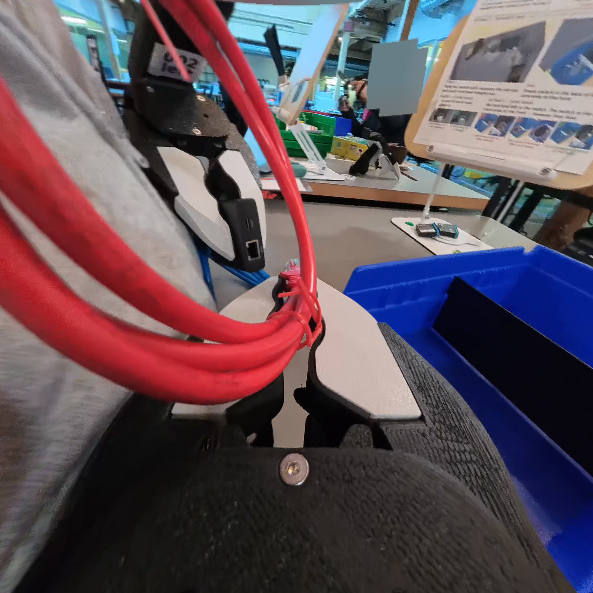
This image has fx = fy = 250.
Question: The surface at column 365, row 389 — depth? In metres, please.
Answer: It's roughly 0.070 m from the lens.

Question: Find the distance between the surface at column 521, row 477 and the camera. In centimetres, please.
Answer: It's 19.3 cm away.

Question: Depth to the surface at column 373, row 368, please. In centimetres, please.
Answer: Its depth is about 7.6 cm.

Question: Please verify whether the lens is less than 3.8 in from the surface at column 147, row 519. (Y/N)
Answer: Y

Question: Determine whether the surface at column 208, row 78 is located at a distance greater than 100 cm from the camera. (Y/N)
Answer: Y

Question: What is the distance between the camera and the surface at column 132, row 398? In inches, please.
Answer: Roughly 2.7 in from the viewpoint.

